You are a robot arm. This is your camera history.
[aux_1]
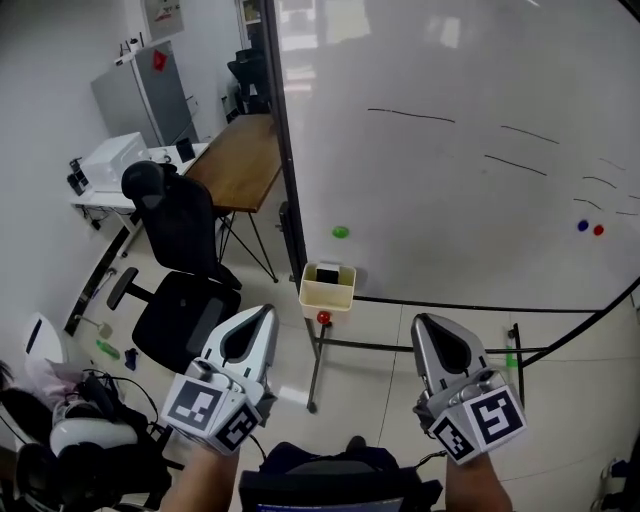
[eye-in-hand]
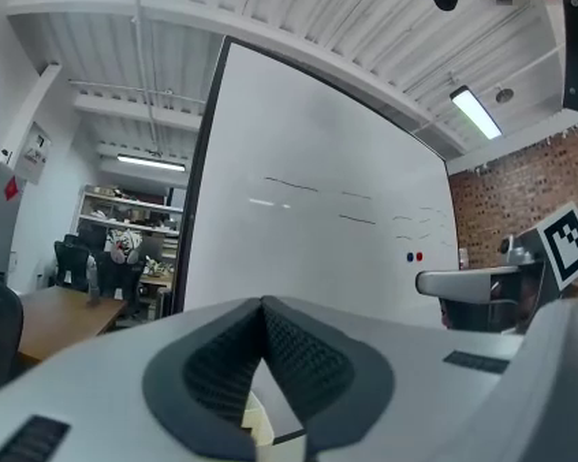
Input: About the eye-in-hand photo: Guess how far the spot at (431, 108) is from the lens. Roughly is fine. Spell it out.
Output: Two hundred thirty centimetres
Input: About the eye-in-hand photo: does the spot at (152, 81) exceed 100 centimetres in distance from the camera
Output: Yes
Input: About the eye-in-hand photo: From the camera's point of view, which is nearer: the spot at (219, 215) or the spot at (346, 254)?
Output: The spot at (219, 215)
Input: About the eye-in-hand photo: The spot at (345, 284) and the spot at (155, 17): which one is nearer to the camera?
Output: The spot at (345, 284)
